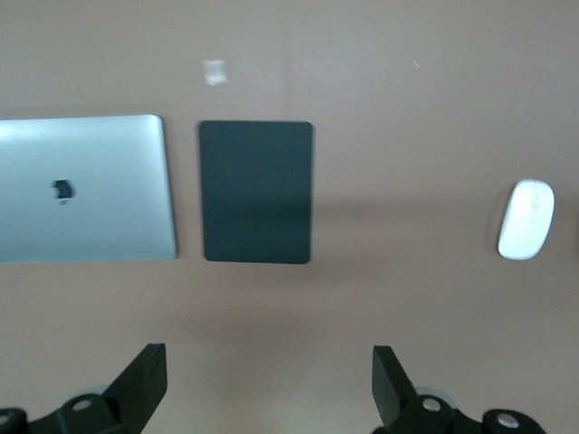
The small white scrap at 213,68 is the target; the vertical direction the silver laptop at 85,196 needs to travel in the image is up.
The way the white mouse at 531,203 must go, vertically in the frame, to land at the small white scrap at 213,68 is up.
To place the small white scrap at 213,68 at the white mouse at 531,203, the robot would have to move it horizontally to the right in the image.
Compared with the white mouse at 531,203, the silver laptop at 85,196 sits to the left in the photo.
